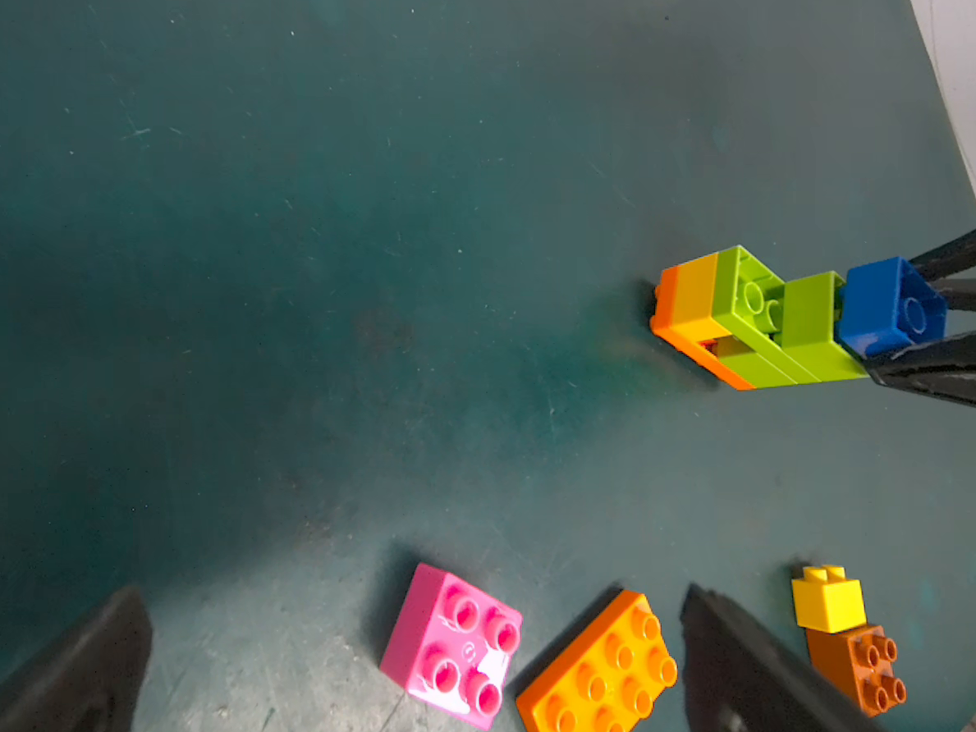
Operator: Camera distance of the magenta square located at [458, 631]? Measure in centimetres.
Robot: 15.8 cm
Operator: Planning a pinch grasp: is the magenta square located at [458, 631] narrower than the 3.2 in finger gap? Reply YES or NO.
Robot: YES
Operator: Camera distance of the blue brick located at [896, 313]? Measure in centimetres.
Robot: 19.4 cm
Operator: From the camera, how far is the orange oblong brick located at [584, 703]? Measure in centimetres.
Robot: 18.5 cm
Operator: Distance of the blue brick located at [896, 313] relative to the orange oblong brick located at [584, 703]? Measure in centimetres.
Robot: 16.7 cm
